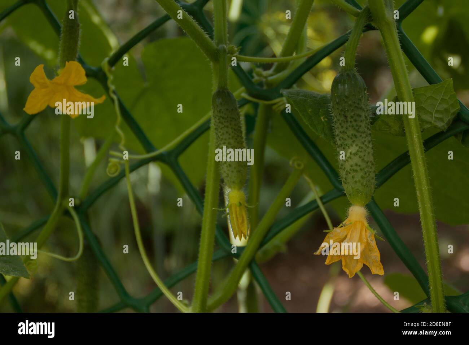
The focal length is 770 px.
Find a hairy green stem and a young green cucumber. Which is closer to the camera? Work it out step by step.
Hairy green stem: at (254, 243), depth ≈ 37.6 cm
Young green cucumber: at (231, 168), depth ≈ 33.0 cm
Depths: 33.0 < 37.6
Closer to the camera: young green cucumber
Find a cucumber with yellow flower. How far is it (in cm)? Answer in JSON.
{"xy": [354, 165], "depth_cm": 30.4}
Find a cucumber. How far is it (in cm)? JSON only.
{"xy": [353, 135], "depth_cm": 30.8}
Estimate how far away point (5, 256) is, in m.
0.32
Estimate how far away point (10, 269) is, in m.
0.31
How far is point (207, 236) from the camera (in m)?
0.36
